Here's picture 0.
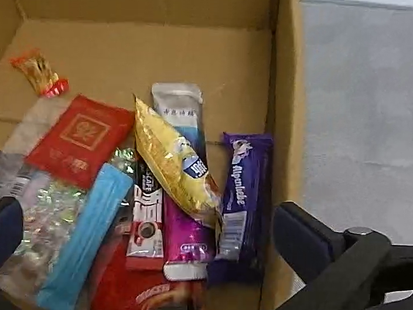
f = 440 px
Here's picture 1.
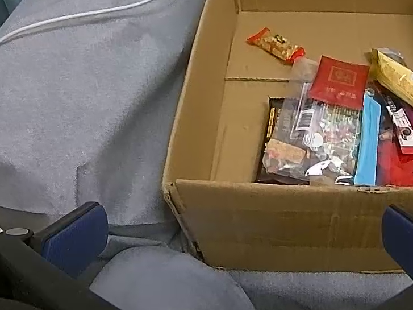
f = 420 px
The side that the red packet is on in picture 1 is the right.
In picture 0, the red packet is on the left.
